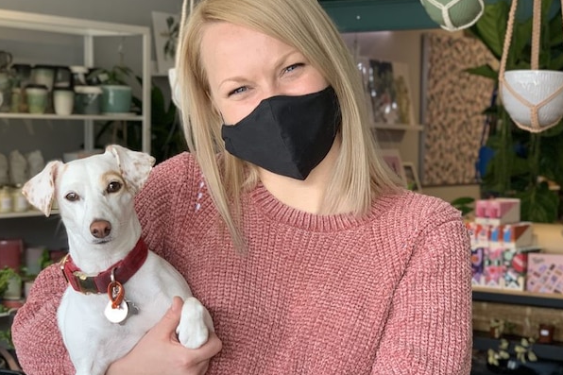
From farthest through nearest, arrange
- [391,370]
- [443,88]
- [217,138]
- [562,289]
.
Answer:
[443,88] → [562,289] → [217,138] → [391,370]

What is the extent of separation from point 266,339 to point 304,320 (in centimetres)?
6

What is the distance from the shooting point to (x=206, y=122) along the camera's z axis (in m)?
1.57

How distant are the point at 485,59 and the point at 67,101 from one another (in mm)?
4616

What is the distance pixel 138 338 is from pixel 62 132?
4.30 m

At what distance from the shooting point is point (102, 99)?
521cm

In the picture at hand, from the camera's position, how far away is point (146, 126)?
17.8 feet

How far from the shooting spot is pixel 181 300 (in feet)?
4.68

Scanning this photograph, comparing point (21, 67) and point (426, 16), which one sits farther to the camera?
point (426, 16)

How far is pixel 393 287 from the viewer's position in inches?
55.0

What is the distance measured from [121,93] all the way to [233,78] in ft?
12.8

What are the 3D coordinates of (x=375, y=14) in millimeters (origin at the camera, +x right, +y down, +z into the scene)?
(556, -1022, 6109)

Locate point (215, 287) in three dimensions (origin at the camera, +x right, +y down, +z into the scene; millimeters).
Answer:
(-97, 147, 1502)

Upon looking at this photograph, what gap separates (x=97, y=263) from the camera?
1.40 m

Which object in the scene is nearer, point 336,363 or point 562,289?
point 336,363

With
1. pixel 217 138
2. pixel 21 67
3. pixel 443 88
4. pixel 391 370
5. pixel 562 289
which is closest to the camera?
pixel 391 370

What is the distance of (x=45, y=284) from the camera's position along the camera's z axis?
157cm

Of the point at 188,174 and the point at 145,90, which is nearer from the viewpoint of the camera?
the point at 188,174

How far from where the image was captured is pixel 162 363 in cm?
138

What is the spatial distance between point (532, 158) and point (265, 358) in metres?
4.29

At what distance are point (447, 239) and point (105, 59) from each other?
4.65 metres

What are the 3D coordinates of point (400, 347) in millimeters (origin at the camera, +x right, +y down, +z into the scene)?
(154, 205, 1316)

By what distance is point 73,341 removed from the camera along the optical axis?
1.42m
